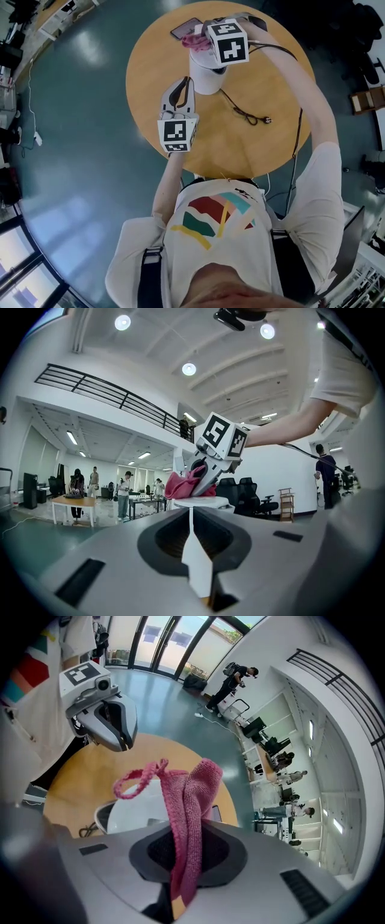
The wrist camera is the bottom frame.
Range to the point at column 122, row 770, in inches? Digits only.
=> 12.3
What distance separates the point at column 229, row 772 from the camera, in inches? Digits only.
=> 75.7
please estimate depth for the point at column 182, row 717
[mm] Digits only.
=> 1771
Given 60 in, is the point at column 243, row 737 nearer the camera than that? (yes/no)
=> no
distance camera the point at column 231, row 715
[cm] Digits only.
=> 241.7
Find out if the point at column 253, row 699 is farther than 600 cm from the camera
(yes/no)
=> no
